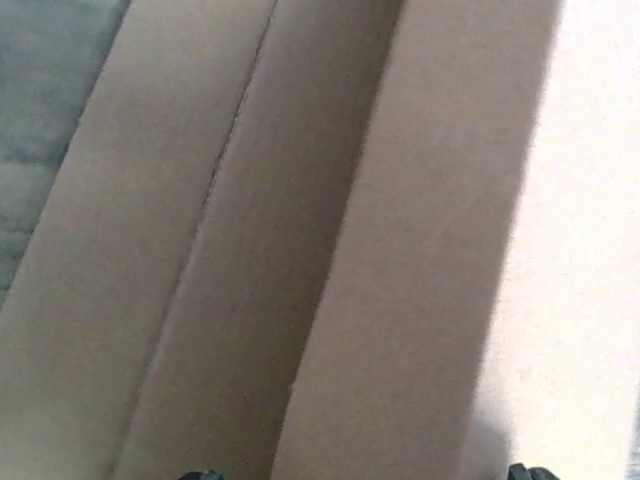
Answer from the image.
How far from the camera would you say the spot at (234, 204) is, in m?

0.149 m

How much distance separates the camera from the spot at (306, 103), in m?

0.163 m

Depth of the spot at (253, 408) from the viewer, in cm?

14.4 cm

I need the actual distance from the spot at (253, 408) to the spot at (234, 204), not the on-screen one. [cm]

4.8 cm

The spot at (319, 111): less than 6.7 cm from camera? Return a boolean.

False

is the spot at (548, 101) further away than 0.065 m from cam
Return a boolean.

True

